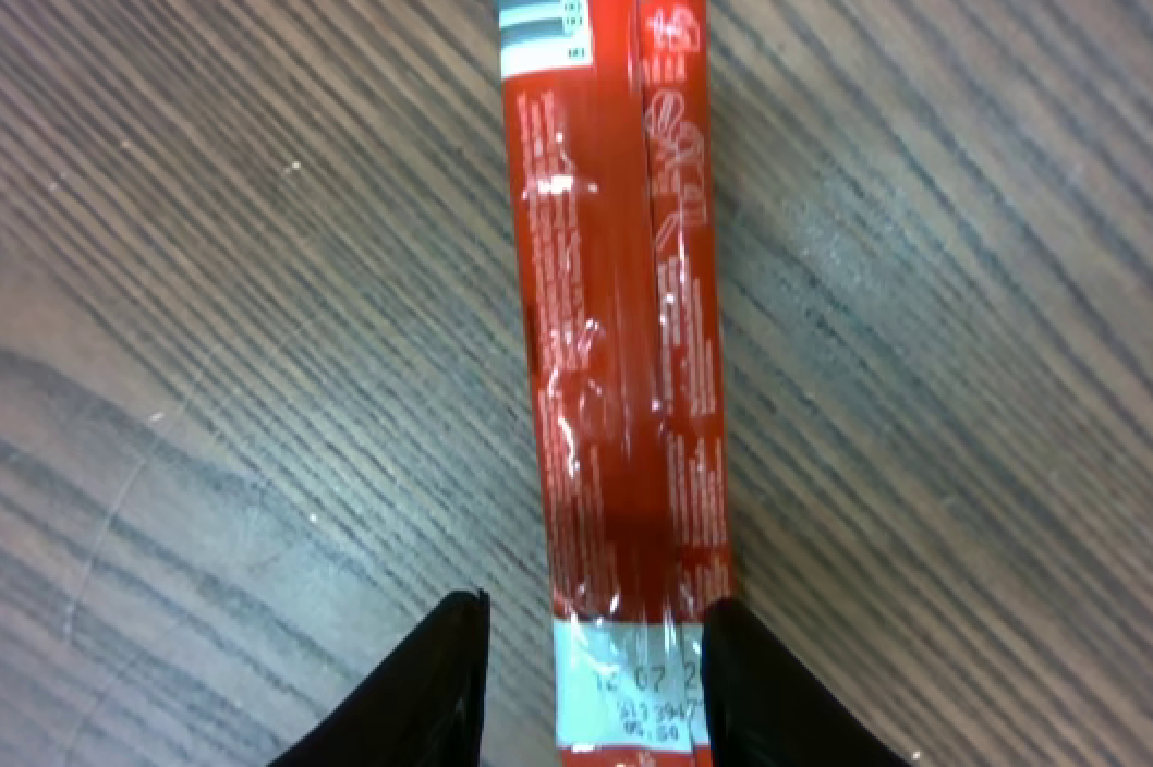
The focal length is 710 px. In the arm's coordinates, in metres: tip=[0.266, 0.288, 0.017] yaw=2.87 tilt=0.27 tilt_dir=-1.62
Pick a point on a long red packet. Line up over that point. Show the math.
Long red packet: pixel (602, 40)
Where the gripper would land: (602, 596)
Offset right in the picture ≈ -0.001 m
Offset up in the picture ≈ 0.079 m
Picture right, in the arm's axes = (cos(yaw), sin(yaw)) = (cos(2.87), sin(2.87)) = (-0.963, 0.268)
Picture up, in the arm's axes = (-sin(yaw), cos(yaw)) = (-0.268, -0.963)
Move = offset right × picture right + offset up × picture up = -0.001 × (-0.963, 0.268) + 0.079 × (-0.268, -0.963) = (-0.020, -0.076) m
New position = tip + move = (0.266, 0.288) + (-0.020, -0.076) = (0.246, 0.212) m
Length of the move = √((-0.020)² + (-0.076)²) = 0.079 m
Lined up already (within 0.02 m)? 0.079 ≥ 0.02, so no
